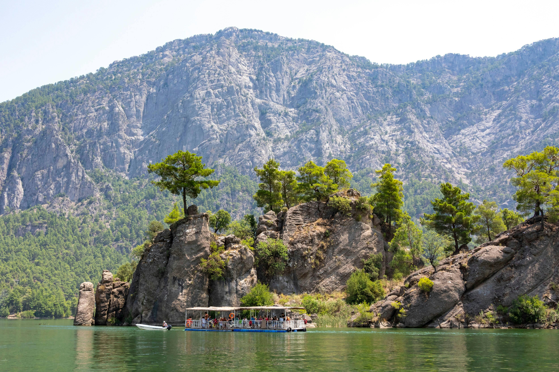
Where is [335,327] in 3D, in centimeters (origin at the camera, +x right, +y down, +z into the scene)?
(819, 2084, 7106)

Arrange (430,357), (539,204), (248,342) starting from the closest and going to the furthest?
(430,357), (248,342), (539,204)

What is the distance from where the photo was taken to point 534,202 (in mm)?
68875

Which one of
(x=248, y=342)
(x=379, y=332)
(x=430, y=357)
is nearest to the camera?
(x=430, y=357)

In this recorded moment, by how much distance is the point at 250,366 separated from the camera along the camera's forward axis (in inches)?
1191

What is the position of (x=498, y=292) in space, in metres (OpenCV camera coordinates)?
(29.22, 14.23, 64.44)

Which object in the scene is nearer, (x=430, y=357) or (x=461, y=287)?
(x=430, y=357)

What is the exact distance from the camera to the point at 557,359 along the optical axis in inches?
1241

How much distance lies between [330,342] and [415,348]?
8.61 metres

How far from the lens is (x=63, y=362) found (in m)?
33.3

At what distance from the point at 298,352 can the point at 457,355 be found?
11.7m

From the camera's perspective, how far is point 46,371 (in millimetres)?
29344

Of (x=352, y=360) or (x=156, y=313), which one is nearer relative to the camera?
(x=352, y=360)

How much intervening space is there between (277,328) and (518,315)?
102 ft

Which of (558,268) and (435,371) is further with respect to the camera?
(558,268)

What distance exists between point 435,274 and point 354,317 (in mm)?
13420

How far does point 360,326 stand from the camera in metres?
69.3

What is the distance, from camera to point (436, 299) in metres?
64.9

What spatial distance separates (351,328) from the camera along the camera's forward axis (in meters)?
66.2

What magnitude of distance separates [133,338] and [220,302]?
2766 cm

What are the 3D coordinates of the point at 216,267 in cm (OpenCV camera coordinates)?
(-1040, 1344, 7962)

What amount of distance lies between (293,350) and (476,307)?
3561 centimetres

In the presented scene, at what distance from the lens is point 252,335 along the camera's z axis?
191 ft
